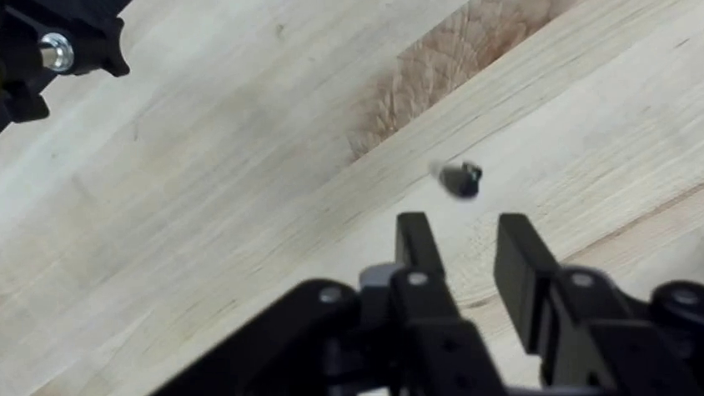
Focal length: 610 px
Q: Need to know if the spot at (x=16, y=275) is further from the camera than the spot at (x=294, y=128). Reply YES or NO.
A: YES
Q: Measure how much further back the spot at (x=128, y=306) is relative to the spot at (x=676, y=115). (Unit: inches)
A: By about 6.0 inches.
Q: Give me the range from the camera to the spot at (x=597, y=12). (Unit: inches)
A: Approximately 15.1 inches.
Q: Where along the depth axis is the spot at (x=102, y=122), counting from the camera? (Unit: inches)
A: Its depth is about 19.4 inches.
Q: Is the spot at (x=57, y=369) less than 9.6 inches from the camera? Reply YES or NO.
A: NO
